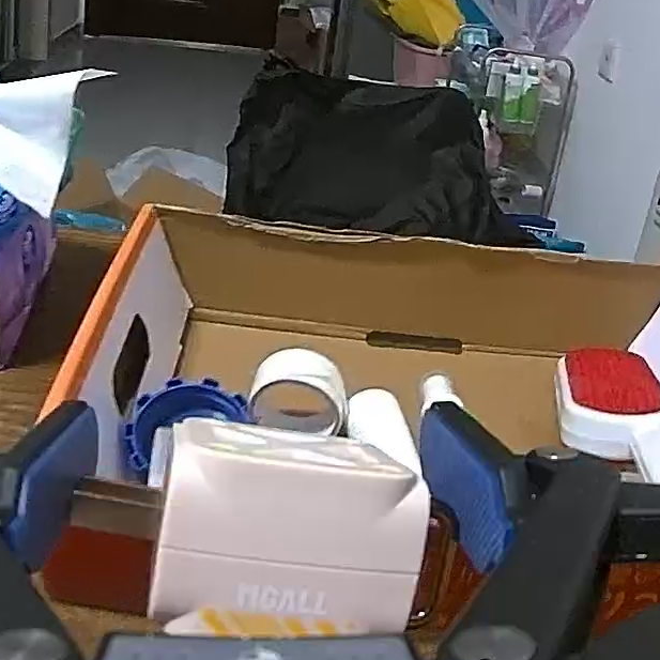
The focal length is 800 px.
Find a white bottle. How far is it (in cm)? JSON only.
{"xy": [380, 417], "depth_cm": 35.4}
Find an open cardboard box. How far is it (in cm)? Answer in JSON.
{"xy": [439, 278], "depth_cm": 45.5}
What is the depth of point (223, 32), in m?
4.671
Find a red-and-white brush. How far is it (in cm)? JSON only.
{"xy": [615, 396], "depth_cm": 33.8}
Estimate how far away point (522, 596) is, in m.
0.068
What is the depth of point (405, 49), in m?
2.660
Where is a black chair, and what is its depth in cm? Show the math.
Pixel: (364, 160)
Edges: (231, 138), (484, 164)
Span in pixels = √((484 − 231)² + (164 − 138)²) = 254 px
True span ≈ 48.9 cm
Distance from the camera = focal length × true span ÷ span in pixels = 800 × 48.9 ÷ 254 = 154.0 cm
